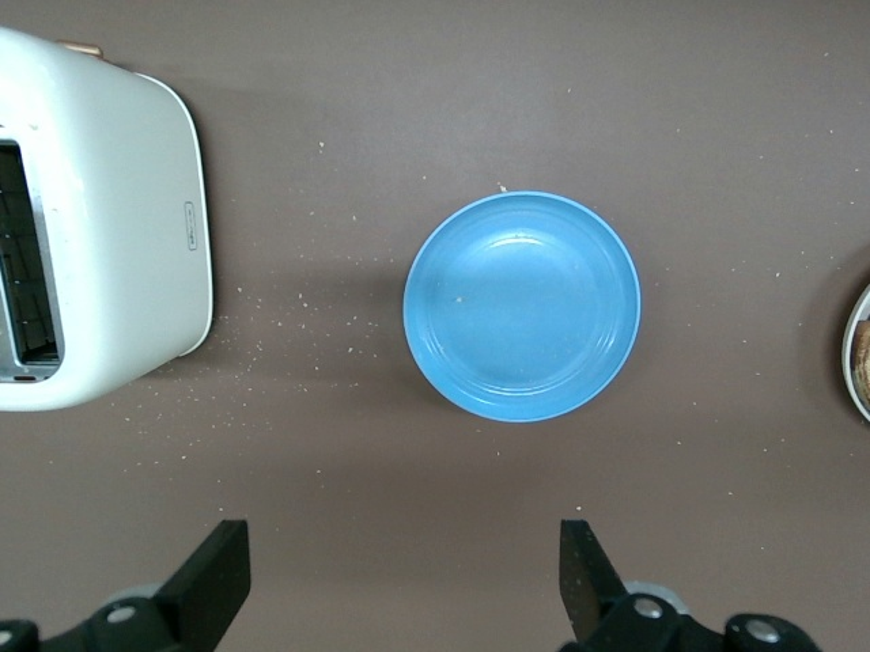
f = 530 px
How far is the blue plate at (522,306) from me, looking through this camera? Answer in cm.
46.0 centimeters
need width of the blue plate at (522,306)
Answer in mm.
200 millimeters
